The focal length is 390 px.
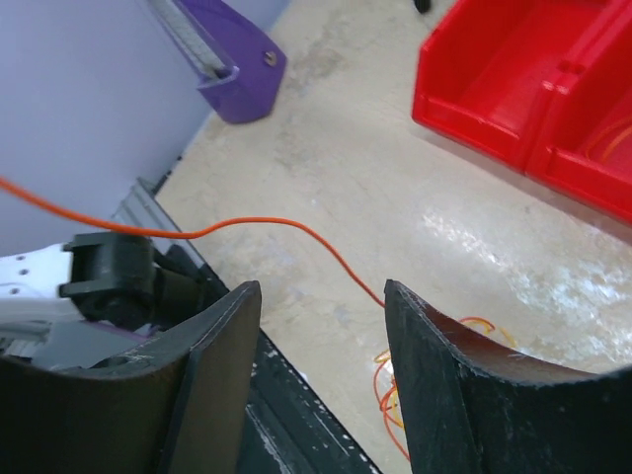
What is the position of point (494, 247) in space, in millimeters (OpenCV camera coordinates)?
(139, 4, 317)

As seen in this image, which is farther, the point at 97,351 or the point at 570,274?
the point at 97,351

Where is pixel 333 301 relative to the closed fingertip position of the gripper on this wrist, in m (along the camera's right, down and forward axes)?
(0.011, 0.040, 0.232)

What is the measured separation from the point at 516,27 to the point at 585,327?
11.21 inches

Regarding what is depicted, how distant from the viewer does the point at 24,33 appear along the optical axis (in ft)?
1.565

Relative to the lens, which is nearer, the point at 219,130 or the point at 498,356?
the point at 498,356

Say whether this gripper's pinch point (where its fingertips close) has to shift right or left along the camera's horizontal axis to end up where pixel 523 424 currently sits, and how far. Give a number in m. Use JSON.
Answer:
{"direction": "right", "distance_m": 0.029}

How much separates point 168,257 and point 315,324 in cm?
25.4

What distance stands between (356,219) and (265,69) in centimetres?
26.6

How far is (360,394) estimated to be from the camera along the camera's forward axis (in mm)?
336

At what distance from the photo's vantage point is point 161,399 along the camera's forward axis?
2.41 inches

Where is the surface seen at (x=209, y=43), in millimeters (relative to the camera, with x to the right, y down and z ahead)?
(-138, -241, 466)

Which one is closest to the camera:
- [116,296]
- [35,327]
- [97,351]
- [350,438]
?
[350,438]

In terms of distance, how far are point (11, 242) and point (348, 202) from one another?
0.529 metres

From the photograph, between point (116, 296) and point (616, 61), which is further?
point (116, 296)

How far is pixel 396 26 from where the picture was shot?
0.461 meters

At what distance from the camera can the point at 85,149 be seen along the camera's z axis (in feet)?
1.907

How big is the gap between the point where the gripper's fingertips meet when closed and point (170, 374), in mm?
88

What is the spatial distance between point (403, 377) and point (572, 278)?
0.229 metres

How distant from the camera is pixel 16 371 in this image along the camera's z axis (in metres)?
0.037

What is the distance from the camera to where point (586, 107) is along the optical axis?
26.9 cm

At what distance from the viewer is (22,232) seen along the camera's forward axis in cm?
58.3

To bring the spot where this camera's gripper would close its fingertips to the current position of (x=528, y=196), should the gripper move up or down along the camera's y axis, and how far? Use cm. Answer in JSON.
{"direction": "up", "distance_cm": 5.6}

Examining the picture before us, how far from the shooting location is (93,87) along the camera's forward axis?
54.8 cm

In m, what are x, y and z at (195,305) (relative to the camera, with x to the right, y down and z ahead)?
(-0.149, 0.072, 0.449)

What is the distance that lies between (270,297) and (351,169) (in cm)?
16.6

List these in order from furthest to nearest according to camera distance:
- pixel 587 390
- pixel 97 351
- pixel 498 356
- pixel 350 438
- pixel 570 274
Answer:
pixel 97 351 → pixel 350 438 → pixel 570 274 → pixel 498 356 → pixel 587 390
